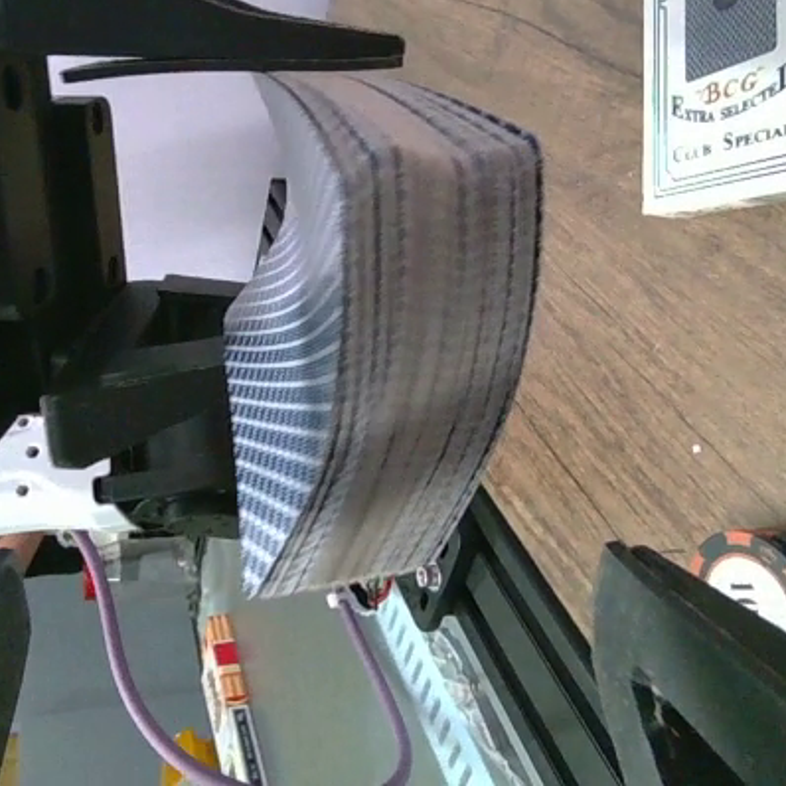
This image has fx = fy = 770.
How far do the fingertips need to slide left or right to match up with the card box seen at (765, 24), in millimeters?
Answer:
116 mm right
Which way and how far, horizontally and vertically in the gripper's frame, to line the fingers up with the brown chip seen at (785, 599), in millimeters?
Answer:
120 mm right, 75 mm down
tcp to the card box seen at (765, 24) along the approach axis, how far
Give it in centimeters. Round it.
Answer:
14 cm
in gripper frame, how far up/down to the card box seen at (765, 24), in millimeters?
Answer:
56 mm up
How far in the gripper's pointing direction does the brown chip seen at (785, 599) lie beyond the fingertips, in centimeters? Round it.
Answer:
7 cm
